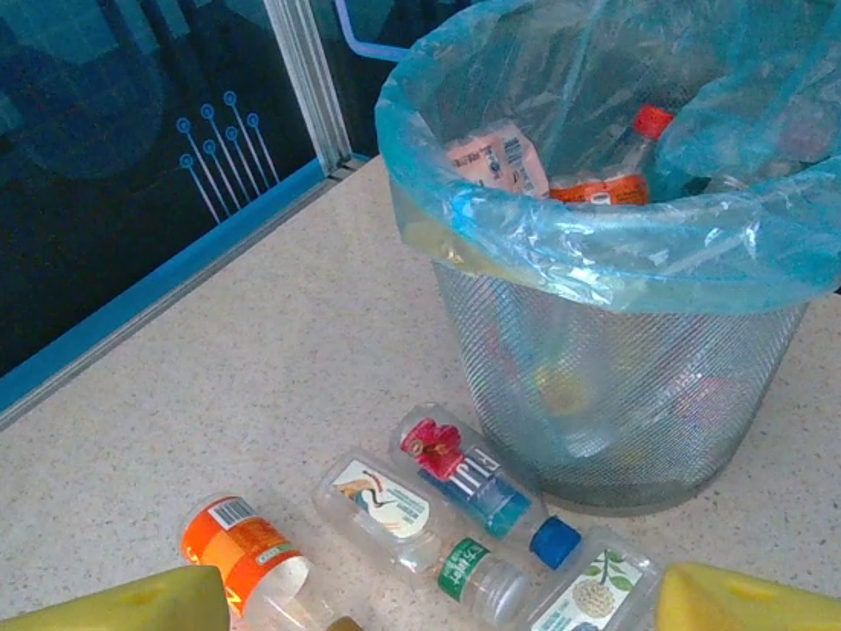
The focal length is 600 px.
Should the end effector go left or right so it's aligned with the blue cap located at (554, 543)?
right
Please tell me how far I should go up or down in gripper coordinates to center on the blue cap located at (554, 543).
8.1 inches down
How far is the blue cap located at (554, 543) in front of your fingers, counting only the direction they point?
9.4 inches
